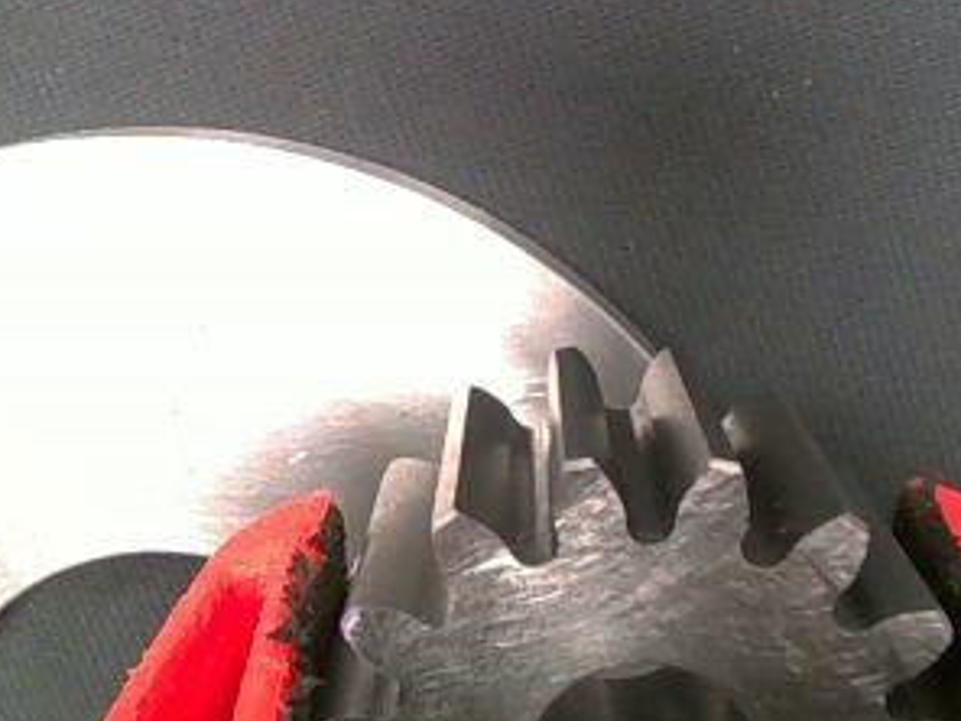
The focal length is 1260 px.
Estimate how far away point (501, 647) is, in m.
0.077
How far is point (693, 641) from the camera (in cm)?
7.6
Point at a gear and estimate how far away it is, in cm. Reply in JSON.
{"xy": [634, 634], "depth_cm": 7.6}
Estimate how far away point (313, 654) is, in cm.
7.9
